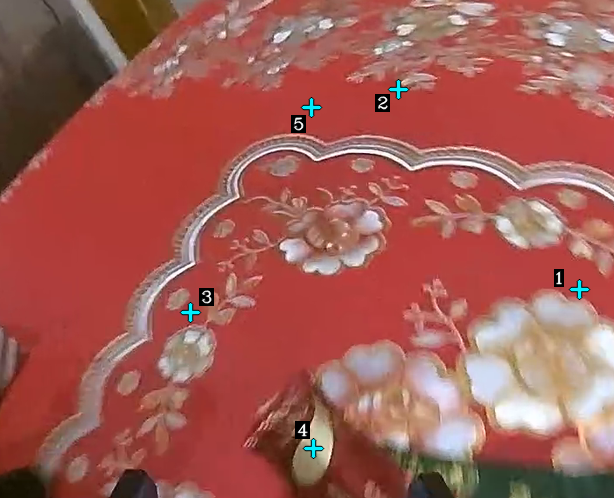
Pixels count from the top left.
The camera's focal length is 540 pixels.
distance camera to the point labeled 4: 16.1 cm
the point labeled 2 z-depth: 30.0 cm
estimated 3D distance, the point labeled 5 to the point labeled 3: 14.8 cm
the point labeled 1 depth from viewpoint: 18.4 cm
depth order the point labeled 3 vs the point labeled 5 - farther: The point labeled 5
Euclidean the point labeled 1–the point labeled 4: 11.5 cm
